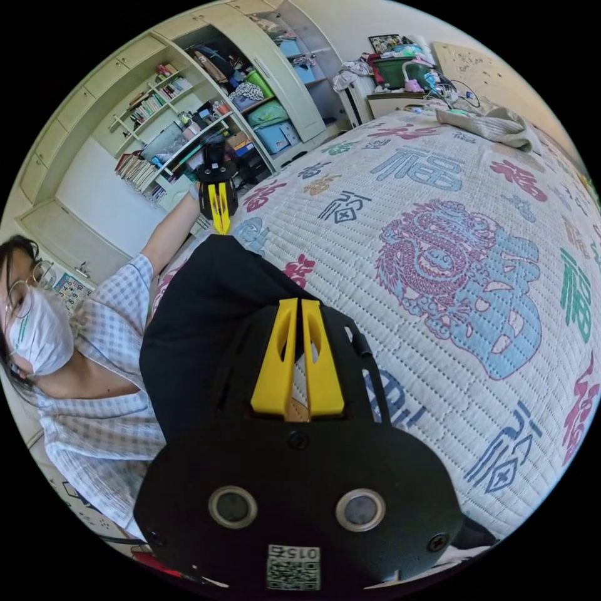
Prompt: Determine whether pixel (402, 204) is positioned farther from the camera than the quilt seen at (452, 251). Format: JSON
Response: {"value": true}

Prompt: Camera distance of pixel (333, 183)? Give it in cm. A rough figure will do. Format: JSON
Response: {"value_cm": 26}

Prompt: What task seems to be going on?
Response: Handling or folding a black cloth item

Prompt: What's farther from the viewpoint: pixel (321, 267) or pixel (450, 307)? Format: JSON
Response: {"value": "pixel (321, 267)"}

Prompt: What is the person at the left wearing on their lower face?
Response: It is a white face mask.

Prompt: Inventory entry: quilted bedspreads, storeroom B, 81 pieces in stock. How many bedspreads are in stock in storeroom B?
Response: 81 pieces

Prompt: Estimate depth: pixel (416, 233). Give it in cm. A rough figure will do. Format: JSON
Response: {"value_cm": 16}

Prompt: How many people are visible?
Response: Just one

